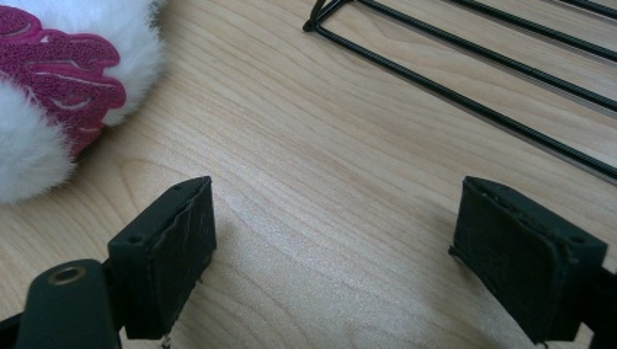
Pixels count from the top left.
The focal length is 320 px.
How far off is the point at <176, 37> from whoever took this picture in m?
Answer: Approx. 0.15 m
Is it the point at <38, 332> or the point at <162, 156> that's closer to the camera?
Answer: The point at <38, 332>
Distance of the point at <184, 290> from the lens in m?
Answer: Approx. 0.07 m
How far into the scene is the point at <134, 287>, counting from the camera in m?
Answer: Approx. 0.06 m
How far is the point at <38, 332> from the point at <281, 80> in m?
Answer: Approx. 0.11 m
How long would a straight line from the point at <162, 156> to the point at <159, 44> be in m?
Answer: Approx. 0.05 m
